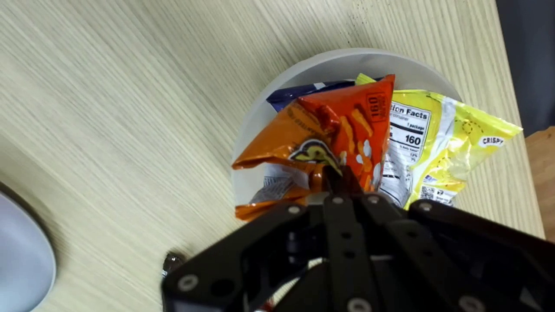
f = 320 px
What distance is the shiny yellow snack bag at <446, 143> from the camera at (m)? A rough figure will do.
0.23m.
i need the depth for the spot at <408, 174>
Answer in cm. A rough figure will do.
24cm.
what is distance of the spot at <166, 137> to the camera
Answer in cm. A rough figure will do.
32cm.
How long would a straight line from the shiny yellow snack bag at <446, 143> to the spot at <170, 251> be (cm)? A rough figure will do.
33cm.
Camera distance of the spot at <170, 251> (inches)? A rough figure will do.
16in.
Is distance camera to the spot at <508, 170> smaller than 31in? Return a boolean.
True
